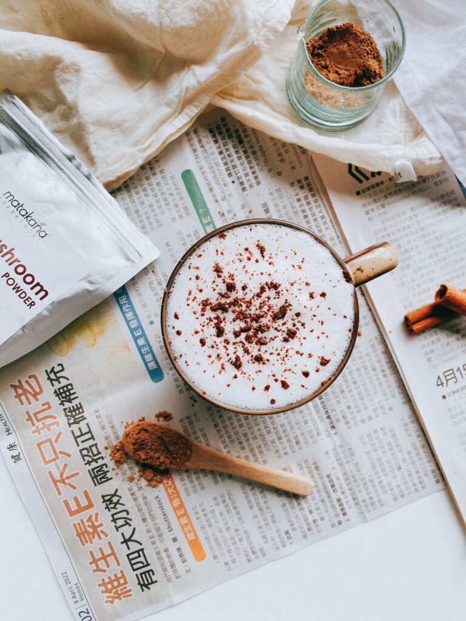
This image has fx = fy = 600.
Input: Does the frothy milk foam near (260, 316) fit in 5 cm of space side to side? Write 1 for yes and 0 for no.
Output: 0
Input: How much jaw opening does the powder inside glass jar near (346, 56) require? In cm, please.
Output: 4.2 cm
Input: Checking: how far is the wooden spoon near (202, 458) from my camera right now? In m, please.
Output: 0.321 m
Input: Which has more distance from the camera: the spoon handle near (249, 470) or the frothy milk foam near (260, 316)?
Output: the spoon handle
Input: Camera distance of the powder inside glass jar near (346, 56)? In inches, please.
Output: 12.3 in
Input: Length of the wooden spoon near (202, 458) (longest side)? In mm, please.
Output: 105 mm
